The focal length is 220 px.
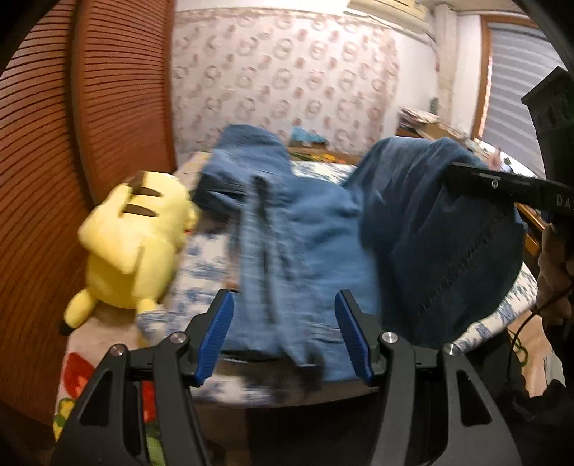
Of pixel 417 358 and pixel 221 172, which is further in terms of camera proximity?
pixel 221 172

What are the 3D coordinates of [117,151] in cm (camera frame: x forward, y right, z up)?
(57.9, -60.7, 31.4)

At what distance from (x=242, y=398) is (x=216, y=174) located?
24.8 centimetres

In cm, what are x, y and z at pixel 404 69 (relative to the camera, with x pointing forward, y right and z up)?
(152.3, 123.6, 175.6)

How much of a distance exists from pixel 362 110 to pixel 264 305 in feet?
7.388

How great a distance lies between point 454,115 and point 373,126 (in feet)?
3.035

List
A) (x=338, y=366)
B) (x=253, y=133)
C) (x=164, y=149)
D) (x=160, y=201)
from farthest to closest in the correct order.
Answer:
1. (x=164, y=149)
2. (x=160, y=201)
3. (x=253, y=133)
4. (x=338, y=366)

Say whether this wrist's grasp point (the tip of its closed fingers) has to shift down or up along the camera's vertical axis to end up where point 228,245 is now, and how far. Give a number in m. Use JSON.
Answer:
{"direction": "up", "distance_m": 0.026}

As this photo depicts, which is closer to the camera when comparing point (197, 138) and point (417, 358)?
point (417, 358)

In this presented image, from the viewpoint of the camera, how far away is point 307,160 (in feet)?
4.330

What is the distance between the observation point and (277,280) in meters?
0.184

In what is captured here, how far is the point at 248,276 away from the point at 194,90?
6.995 feet

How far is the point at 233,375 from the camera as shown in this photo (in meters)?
0.148

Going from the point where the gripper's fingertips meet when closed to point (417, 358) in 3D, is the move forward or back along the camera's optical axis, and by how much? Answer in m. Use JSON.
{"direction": "back", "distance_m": 0.067}

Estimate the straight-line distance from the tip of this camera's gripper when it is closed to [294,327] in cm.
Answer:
4.2

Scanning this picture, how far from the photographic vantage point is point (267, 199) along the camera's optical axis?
23.9 centimetres

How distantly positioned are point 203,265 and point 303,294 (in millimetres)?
126

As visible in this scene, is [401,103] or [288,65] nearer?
[288,65]

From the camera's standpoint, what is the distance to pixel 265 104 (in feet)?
5.814

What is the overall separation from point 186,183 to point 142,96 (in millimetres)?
475

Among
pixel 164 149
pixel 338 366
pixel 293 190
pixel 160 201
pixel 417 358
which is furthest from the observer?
pixel 164 149

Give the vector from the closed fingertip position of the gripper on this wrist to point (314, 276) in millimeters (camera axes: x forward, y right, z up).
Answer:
(65, 26, 0)

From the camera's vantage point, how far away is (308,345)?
148 mm

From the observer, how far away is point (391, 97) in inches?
68.18

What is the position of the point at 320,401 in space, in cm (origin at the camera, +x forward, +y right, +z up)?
(13.7, 2.7, -12.8)

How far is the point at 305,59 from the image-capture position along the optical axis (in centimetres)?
151.6

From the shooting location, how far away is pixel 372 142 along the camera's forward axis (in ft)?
6.651
